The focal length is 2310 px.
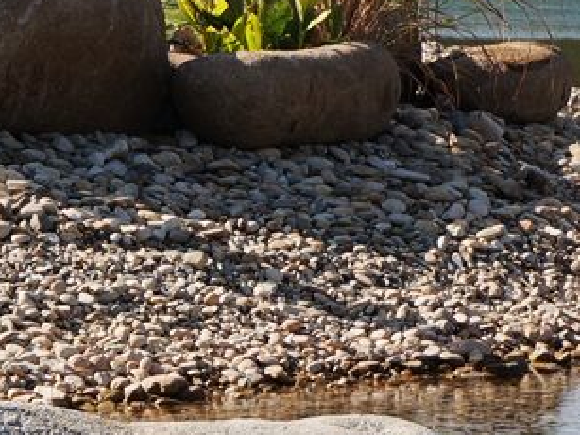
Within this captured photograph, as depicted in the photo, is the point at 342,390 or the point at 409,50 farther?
the point at 409,50

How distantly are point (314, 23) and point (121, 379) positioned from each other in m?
3.29

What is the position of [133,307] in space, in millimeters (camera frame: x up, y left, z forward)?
(-349, 610, 8977)

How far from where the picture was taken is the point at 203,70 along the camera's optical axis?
1055 cm

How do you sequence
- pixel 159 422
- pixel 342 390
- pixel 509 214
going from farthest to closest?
pixel 509 214, pixel 342 390, pixel 159 422

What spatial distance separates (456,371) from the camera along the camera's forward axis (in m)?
8.90

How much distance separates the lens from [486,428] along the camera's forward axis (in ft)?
26.6

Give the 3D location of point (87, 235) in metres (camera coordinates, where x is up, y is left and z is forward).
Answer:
(-0.07, 0.82, 9.39)

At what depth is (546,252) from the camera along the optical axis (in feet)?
33.6

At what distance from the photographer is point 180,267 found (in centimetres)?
932

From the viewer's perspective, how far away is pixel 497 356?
908 centimetres

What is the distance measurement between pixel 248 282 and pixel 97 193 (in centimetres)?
84

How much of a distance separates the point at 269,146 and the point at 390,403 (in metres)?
2.51

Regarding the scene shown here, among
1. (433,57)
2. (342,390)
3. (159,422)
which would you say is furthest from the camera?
(433,57)

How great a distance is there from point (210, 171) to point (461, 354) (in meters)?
1.82

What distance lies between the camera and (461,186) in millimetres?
10608

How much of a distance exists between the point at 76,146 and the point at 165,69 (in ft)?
2.27

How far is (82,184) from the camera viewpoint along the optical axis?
9.81 meters

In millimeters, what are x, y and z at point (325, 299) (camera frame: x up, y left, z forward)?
(-333, -146, 9342)

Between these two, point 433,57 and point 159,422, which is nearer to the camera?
point 159,422

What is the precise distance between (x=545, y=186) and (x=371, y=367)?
252 cm

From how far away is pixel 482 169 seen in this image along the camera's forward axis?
10935 mm

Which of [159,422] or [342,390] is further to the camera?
[342,390]
